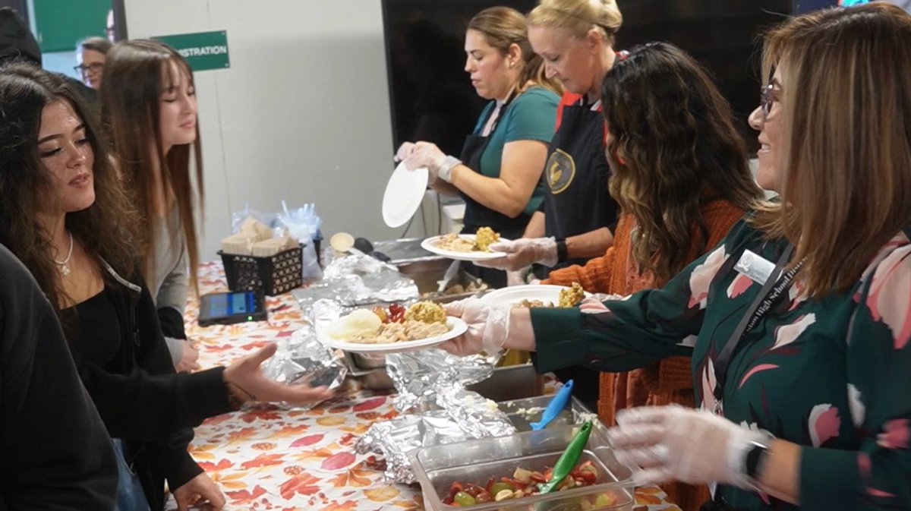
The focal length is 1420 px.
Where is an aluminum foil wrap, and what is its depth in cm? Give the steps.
Pixel: (431, 432)
Edges: (361, 454), (498, 410)
Size in the image = √((498 − 361)² + (454 − 410)²) = 144 px
True size ≈ 23.7 cm
Distance = focal length × true size / size in the image = 1420 × 23.7 / 144 = 233.7 cm
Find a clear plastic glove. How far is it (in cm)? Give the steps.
Pixel: (682, 446)
Edges: (607, 434), (766, 443)
Size in the image = √((766 − 607)² + (443 − 434)²) = 159 px
True size ≈ 20.4 cm
Distance = focal length × true size / size in the image = 1420 × 20.4 / 159 = 182.2 cm
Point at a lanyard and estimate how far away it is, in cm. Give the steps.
Pixel: (754, 316)
Edges: (716, 413), (792, 245)
Size in the image = √((792 − 716)² + (413 − 245)²) = 184 px
True size ≈ 24.8 cm
Distance = focal length × true size / size in the image = 1420 × 24.8 / 184 = 191.4 cm
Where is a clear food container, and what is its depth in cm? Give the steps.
Pixel: (537, 410)
Edges: (499, 408), (596, 415)
Size in the image = √((596 − 499)² + (415 − 408)²) = 97 px
True size ≈ 16.4 cm
Distance = focal length × true size / size in the image = 1420 × 16.4 / 97 = 240.1 cm
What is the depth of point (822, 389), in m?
1.799
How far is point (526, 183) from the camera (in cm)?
343.8
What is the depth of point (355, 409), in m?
2.650
